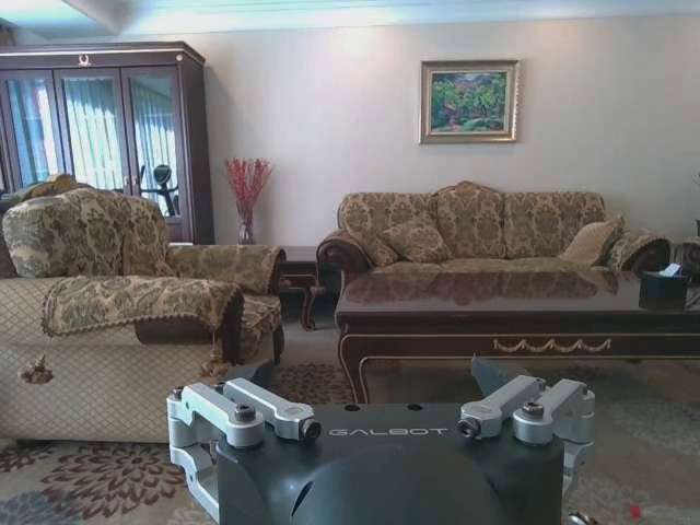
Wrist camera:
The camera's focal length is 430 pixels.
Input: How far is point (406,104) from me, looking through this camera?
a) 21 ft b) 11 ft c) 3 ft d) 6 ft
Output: b) 11 ft
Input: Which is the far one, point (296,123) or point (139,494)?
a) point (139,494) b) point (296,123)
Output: b) point (296,123)
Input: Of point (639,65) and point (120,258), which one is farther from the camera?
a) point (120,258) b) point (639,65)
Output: b) point (639,65)
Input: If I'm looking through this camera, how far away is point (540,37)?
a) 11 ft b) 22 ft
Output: a) 11 ft
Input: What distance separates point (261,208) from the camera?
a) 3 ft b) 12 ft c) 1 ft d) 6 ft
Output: b) 12 ft
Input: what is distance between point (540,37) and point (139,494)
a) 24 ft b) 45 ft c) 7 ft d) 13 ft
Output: d) 13 ft
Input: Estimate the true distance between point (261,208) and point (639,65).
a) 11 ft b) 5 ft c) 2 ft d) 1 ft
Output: a) 11 ft
